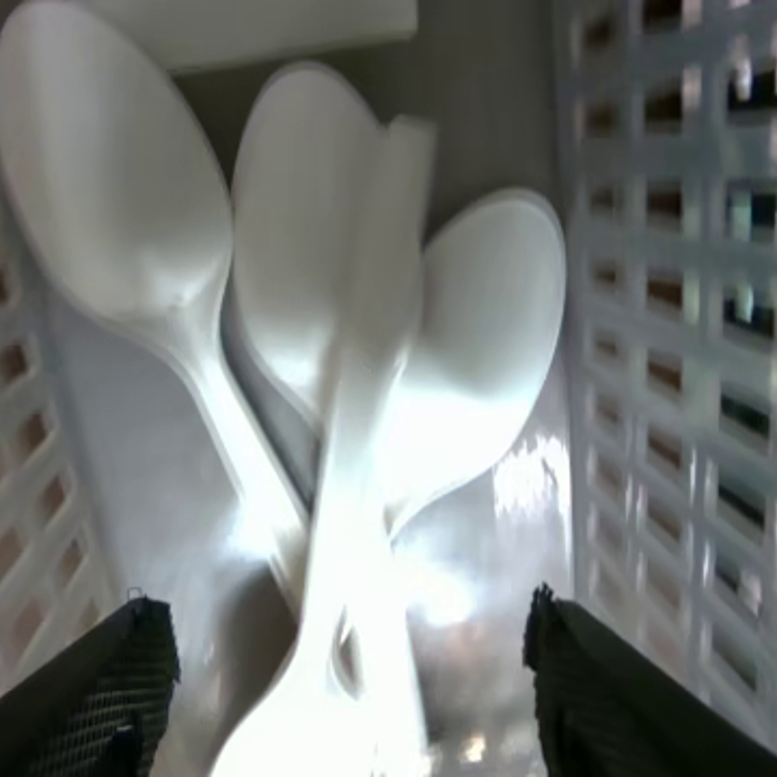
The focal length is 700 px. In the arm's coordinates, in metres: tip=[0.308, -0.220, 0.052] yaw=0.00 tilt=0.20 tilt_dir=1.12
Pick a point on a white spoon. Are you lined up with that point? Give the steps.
White spoon: pixel (111, 169)
Where the gripper would land: (317, 487)
Gap right in the image ≈ -0.038 m
Gap up in the image ≈ 0.063 m
Image right, in the arm's axes = (cos(yaw), sin(yaw)) = (cos(0.00), sin(0.00)) = (1.000, 0.000)
Image up, in the arm's axes = (-sin(yaw), cos(yaw)) = (0.000, 1.000)
Move = gap right × image right + gap up × image up = -0.038 × (1.000, 0.000) + 0.063 × (0.000, 1.000) = (-0.038, 0.063) m
Target = tip + move = (0.308, -0.220) + (-0.038, 0.063) = (0.270, -0.157) m
Length of the move = √((-0.038)² + 0.063²) = 0.074 m
Lined up (within 0.02 m)? 0.074 ≥ 0.02, so no
